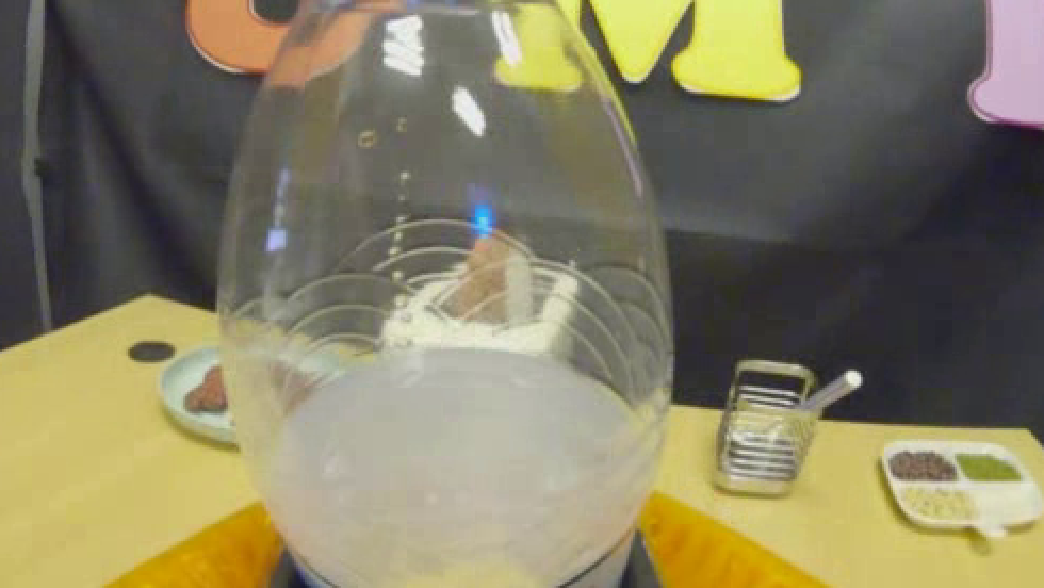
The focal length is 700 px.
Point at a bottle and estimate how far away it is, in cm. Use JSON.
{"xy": [446, 260], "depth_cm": 7.4}
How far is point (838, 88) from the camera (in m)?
0.68
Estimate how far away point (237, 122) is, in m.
0.94
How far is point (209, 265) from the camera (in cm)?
96.8
